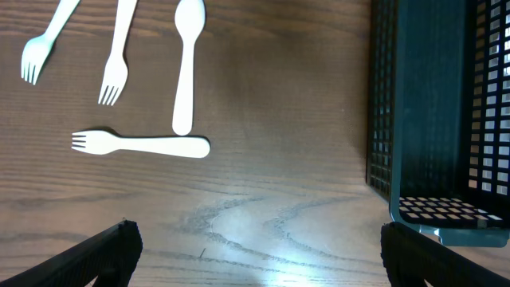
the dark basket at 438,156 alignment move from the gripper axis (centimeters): right by 20.7, down by 6.9
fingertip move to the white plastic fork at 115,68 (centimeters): left by 16.0, up by 2.0, forward by 23.0
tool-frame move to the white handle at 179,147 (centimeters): left by 8.7, down by 6.1, forward by 19.3
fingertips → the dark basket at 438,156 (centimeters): 28.6
